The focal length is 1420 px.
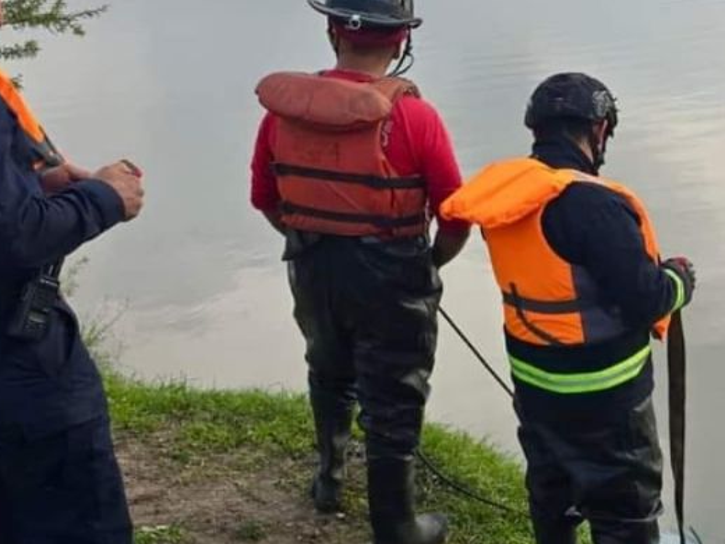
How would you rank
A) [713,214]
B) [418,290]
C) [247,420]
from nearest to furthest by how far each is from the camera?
1. [418,290]
2. [247,420]
3. [713,214]

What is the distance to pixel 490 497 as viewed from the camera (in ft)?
18.2

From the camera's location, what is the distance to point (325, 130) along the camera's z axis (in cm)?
449

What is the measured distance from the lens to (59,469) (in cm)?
328

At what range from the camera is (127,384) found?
739 cm

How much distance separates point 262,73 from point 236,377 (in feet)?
20.5

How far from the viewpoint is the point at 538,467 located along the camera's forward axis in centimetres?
417

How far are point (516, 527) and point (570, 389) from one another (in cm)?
144

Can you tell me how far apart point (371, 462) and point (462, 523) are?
612mm

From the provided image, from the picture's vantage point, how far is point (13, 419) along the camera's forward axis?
3187 millimetres

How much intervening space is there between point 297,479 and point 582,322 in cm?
214

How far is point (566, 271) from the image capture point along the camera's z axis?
152 inches

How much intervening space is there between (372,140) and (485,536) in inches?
63.2

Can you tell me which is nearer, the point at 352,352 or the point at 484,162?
the point at 352,352

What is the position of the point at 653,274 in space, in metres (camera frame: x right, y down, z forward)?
(0.78, 0.01, 3.80)

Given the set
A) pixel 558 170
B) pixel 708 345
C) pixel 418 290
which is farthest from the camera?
pixel 708 345

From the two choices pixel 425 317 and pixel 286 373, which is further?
pixel 286 373

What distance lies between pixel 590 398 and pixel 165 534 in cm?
190

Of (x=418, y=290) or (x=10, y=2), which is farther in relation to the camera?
(x=10, y=2)

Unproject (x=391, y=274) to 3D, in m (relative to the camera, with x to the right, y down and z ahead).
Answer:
(0.09, 0.01, 4.56)

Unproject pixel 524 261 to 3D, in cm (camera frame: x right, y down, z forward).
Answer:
(45, -3, 392)

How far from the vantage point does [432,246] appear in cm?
466

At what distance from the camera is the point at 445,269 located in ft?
30.6
